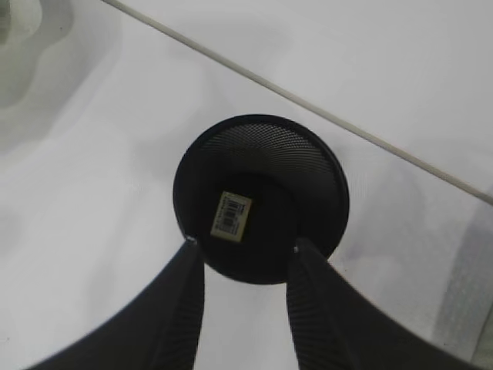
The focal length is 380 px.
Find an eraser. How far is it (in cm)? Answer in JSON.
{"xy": [232, 214], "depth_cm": 26.4}
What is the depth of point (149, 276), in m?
0.261
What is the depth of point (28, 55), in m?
0.302
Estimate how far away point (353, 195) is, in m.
0.284
